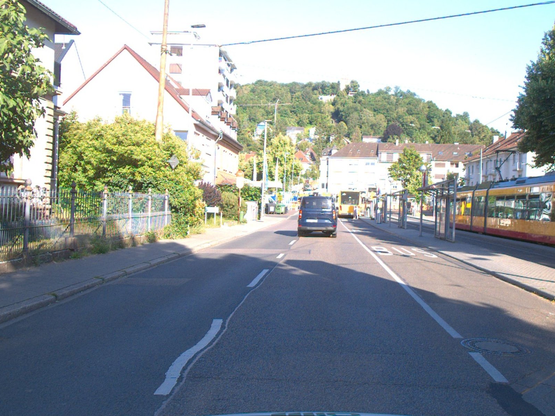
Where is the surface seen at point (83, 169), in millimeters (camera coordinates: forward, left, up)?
(23840, 8213, 1569)

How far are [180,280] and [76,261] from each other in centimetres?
312

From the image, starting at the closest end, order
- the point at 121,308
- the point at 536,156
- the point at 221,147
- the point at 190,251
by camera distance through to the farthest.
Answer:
the point at 121,308, the point at 190,251, the point at 536,156, the point at 221,147

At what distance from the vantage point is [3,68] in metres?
10.4

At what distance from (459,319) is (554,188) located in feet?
66.6

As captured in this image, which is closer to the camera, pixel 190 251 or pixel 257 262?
pixel 257 262

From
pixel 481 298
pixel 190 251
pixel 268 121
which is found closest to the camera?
pixel 481 298

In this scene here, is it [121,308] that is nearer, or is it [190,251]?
[121,308]

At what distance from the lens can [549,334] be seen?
7.17m

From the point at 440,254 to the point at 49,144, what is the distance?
14.4 m

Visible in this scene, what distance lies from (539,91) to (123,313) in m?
31.2

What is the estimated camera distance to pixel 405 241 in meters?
27.6

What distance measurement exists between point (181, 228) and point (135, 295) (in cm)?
1302

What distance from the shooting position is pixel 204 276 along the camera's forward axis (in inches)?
485

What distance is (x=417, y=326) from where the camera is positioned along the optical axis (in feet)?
24.5

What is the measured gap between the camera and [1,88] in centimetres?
1090

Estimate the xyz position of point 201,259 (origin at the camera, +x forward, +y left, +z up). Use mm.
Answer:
(16589, 2243, -1439)

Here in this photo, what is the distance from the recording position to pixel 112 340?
656cm

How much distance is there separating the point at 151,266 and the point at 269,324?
23.9 feet

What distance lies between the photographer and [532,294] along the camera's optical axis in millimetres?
10836

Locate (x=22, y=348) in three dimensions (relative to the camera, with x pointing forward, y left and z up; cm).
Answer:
(638, 289, -151)

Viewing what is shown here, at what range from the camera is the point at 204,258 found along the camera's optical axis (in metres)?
16.6

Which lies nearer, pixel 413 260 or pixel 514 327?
pixel 514 327
